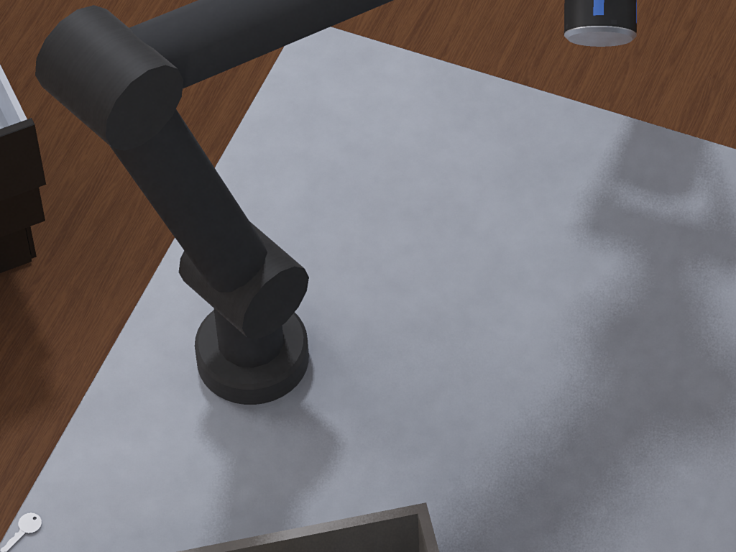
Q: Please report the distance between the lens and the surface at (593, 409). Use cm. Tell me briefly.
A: I'd estimate 304 cm.
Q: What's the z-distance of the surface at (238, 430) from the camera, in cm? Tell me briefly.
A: 304 cm.
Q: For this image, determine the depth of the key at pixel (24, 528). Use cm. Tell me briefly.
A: Close to 298 cm.
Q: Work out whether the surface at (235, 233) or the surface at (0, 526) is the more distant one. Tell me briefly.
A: I think the surface at (0, 526).
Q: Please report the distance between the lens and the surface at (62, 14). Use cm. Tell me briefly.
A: Its depth is about 454 cm.
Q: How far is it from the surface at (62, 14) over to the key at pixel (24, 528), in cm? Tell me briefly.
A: Around 169 cm.
